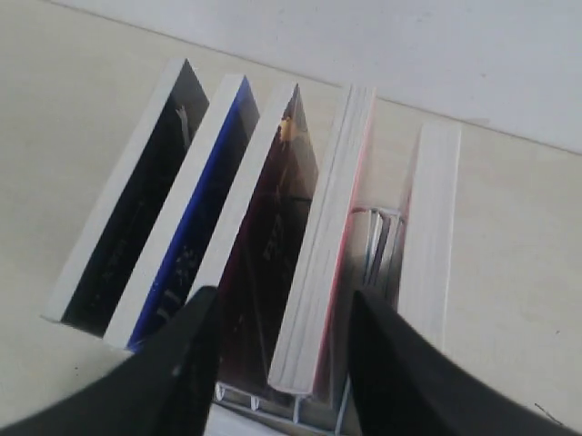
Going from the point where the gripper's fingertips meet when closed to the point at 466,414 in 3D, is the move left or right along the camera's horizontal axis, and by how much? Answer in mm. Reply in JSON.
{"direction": "right", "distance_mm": 26}

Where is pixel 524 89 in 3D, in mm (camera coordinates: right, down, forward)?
(201, -94, 388)

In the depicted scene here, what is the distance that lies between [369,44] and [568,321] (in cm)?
28.9

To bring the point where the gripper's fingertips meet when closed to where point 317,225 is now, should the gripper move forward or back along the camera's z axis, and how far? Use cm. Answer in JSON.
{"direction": "forward", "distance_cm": 6.8}

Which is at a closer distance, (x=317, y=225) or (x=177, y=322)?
(x=177, y=322)

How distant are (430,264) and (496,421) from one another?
0.361ft

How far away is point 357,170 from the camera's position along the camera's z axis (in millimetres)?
201

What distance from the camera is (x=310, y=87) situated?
0.49 m

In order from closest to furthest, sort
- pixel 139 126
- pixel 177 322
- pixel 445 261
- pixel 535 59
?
pixel 177 322
pixel 445 261
pixel 139 126
pixel 535 59

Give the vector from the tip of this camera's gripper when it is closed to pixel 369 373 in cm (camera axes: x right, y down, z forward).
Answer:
(1.8, 0.7, -2.1)

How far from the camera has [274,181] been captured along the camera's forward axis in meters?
0.22

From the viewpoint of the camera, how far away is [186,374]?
0.08 metres

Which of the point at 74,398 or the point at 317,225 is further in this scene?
the point at 317,225

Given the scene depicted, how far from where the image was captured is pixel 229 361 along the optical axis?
0.20 meters

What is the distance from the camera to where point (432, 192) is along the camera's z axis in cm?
18.7

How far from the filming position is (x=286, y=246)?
0.26 metres

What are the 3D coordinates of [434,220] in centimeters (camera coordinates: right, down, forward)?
(5.8, 0.8, 18.0)

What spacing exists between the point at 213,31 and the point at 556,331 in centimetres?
44.1

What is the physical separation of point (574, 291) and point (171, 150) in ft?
1.10

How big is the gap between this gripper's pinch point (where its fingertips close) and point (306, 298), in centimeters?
5.4

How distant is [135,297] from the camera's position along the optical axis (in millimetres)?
179

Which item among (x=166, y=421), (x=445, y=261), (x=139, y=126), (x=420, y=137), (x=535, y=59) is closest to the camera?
(x=166, y=421)

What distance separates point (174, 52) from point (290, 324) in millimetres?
453

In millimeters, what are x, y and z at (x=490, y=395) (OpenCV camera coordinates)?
(33, 32, 73)

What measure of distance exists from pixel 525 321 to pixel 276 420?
21.0 cm

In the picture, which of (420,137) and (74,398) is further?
(420,137)

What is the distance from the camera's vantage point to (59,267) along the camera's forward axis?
42.4 centimetres
